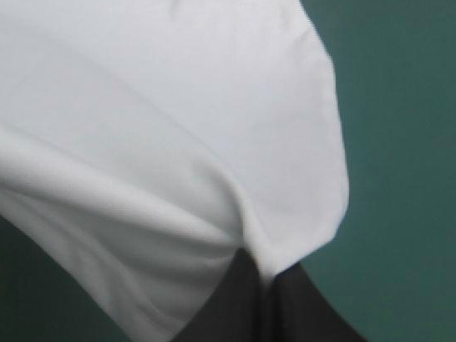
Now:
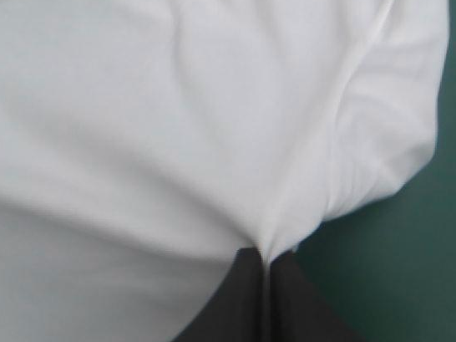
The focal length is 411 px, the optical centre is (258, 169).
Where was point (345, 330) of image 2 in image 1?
on the gripper
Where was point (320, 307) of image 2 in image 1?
on the gripper
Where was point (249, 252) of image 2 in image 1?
on the gripper
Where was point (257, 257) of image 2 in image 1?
on the gripper
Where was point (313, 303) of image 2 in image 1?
on the gripper
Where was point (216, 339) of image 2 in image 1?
on the gripper
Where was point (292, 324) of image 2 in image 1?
on the gripper
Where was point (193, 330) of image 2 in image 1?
on the gripper
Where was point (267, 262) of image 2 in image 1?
on the gripper
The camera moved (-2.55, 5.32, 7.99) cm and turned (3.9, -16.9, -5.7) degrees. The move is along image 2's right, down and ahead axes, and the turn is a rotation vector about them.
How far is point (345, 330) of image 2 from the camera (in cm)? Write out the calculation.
Match in image 1: it moves with the camera, so can't triangulate
Depth ~ 7.7 cm
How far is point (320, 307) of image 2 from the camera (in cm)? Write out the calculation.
Match in image 1: it moves with the camera, so can't triangulate
Depth ~ 8.6 cm
